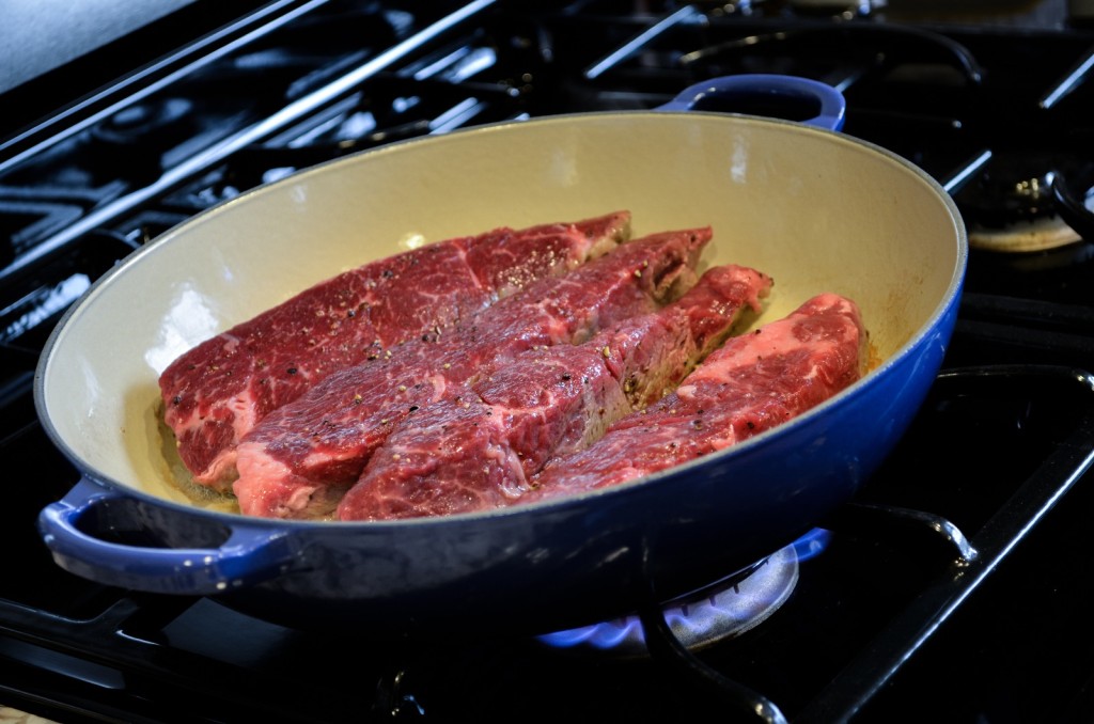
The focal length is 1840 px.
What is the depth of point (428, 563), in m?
0.501
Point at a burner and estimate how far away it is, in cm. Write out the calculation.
Position in the image: (701, 613)
Edges: (540, 639), (795, 580)
Size in the image = sqrt((795 - 540)^2 + (639 - 580)^2) = 262 px
Actual size: about 8.0 cm
Depth = focal length * actual size / size in the image = 1840 * 8.0 / 262 = 56.2 cm
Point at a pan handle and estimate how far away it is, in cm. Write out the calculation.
Position in the image: (154, 562)
Edges: (38, 528), (285, 569)
Size in the image = sqrt((285 - 38)^2 + (569 - 528)^2) = 250 px
Actual size: about 6.8 cm
Depth = focal length * actual size / size in the image = 1840 * 6.8 / 250 = 50.0 cm
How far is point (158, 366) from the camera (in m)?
0.707
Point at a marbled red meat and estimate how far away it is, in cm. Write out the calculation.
Position in the image: (423, 372)
Edges: (233, 487), (709, 231)
Size in the image = sqrt((709 - 233)^2 + (487 - 231)^2) = 540 px
Actual size: about 19.8 cm
Depth = focal length * actual size / size in the image = 1840 * 19.8 / 540 = 67.5 cm
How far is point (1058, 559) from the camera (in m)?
0.566
